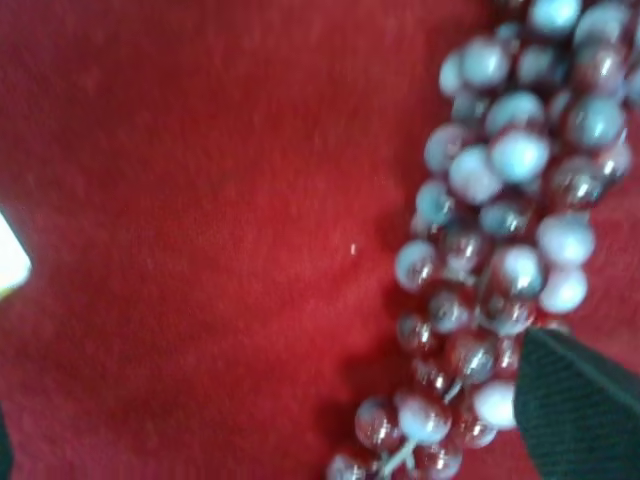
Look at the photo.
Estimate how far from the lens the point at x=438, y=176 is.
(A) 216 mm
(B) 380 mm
(A)
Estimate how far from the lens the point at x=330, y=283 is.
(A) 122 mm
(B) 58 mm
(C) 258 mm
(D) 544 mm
(C)
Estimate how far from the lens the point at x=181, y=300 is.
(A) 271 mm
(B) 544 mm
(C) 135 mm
(A)
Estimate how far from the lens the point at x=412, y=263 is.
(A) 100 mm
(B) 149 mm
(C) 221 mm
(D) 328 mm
(C)
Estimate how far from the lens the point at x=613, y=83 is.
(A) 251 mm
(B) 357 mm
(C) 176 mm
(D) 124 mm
(C)
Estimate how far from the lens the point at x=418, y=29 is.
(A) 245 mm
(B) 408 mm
(A)
